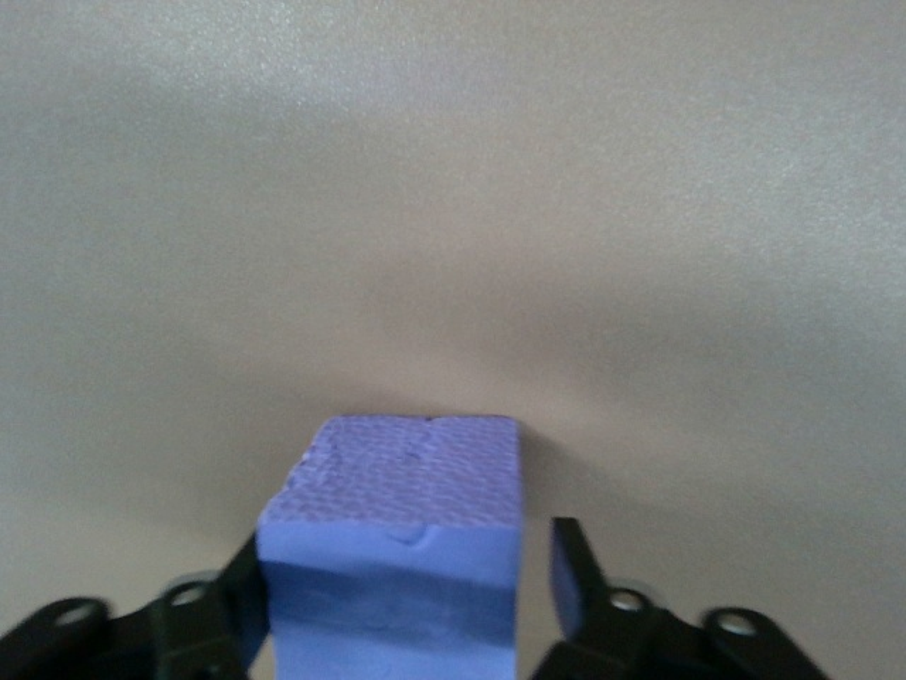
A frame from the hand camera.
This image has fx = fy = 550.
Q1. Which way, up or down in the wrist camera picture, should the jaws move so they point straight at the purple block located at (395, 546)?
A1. up

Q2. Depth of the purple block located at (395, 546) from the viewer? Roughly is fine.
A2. 12 centimetres

